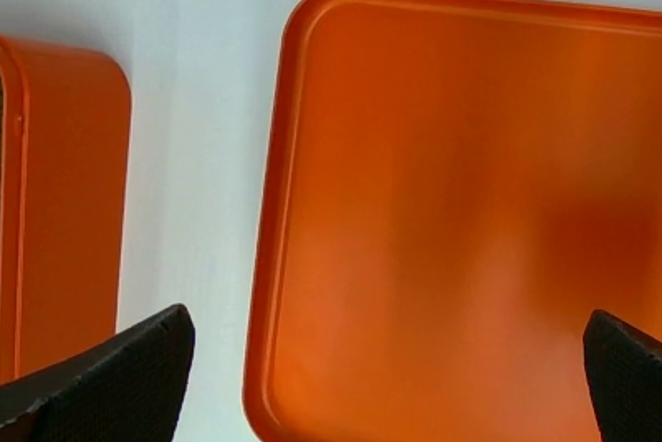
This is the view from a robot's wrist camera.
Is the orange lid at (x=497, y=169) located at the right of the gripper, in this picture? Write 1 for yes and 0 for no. 1
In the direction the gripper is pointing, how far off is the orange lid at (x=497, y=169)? around 3.3 inches
